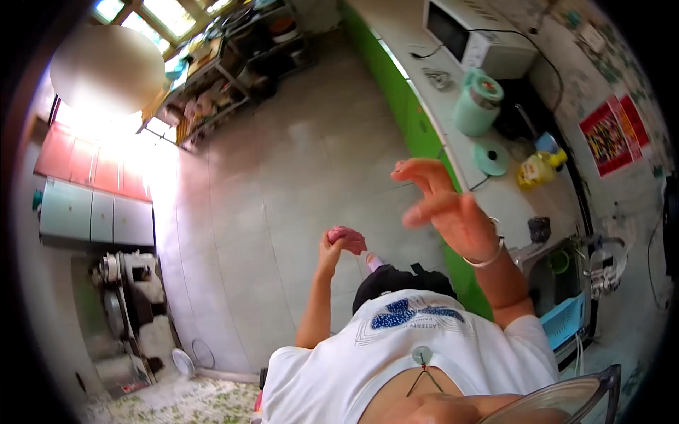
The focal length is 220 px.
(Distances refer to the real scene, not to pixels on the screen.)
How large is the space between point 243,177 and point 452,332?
6.446 ft

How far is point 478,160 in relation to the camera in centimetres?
64.2

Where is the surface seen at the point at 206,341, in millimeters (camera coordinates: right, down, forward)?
(-1483, 1210, 1675)

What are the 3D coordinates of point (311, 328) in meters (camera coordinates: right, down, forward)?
(-0.077, 0.213, 0.411)

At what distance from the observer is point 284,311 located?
1.543 metres

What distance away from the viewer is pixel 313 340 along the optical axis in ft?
1.312

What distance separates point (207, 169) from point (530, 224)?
254.4 centimetres

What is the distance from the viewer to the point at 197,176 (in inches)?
75.48

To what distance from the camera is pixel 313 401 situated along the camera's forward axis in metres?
0.186

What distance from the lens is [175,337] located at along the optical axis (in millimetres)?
1717

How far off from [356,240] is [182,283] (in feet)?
7.352

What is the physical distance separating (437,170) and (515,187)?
681mm

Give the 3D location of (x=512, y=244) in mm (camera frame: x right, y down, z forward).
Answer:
(570, 65, 602)

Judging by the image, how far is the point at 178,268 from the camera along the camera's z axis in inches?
71.42

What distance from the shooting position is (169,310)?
1.781 meters

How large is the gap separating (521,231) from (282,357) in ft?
2.647

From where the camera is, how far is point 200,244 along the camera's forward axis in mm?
1760
